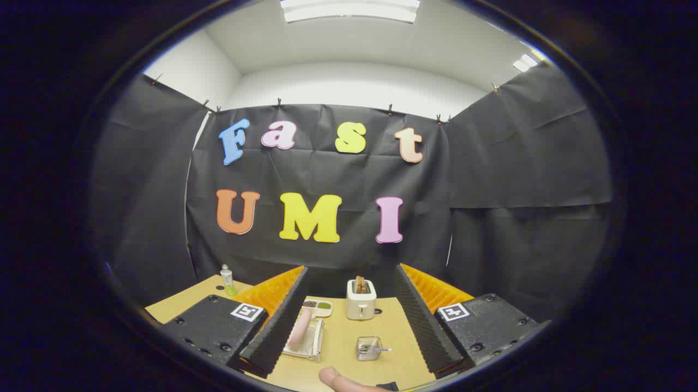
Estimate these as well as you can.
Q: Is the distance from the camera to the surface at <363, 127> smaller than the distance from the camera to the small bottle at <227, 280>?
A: no
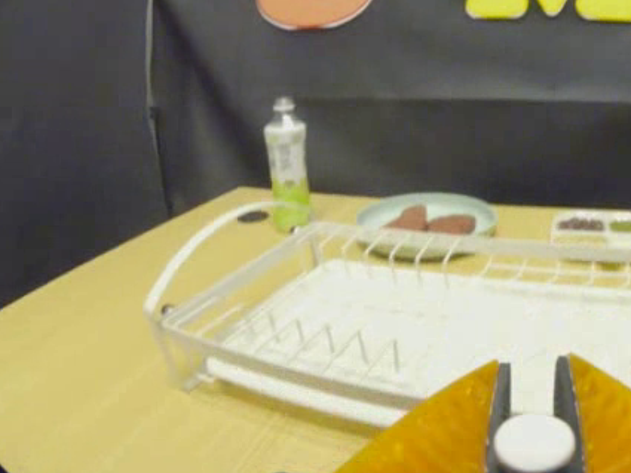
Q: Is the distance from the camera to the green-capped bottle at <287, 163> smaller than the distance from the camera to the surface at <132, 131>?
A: yes
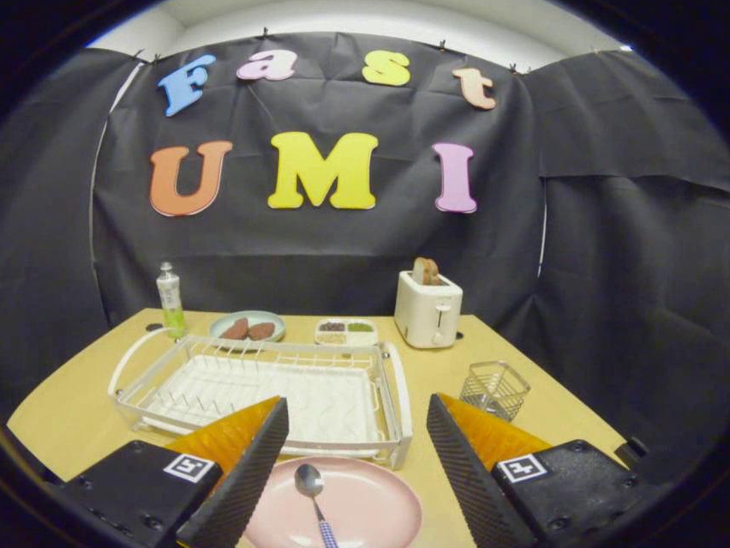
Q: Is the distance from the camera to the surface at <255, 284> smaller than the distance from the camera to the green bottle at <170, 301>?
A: no
